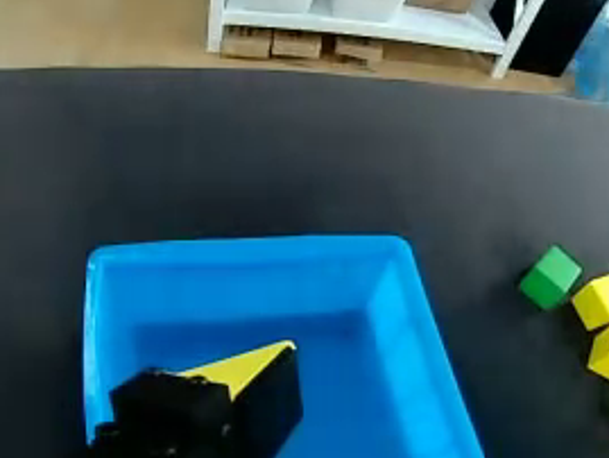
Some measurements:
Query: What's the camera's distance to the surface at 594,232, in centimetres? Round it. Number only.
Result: 37
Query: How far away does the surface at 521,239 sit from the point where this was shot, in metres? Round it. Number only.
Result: 0.35
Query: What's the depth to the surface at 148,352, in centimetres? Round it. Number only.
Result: 27
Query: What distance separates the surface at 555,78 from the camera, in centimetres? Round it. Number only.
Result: 172
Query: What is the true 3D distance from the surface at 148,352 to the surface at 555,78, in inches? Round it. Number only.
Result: 78
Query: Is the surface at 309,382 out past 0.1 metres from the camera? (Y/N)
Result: Y
